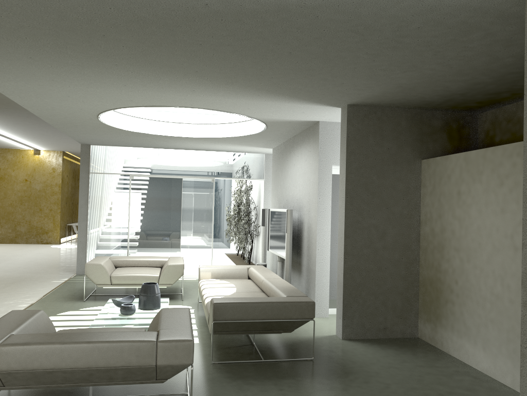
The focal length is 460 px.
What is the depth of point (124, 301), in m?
5.614
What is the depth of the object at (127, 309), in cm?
531.7
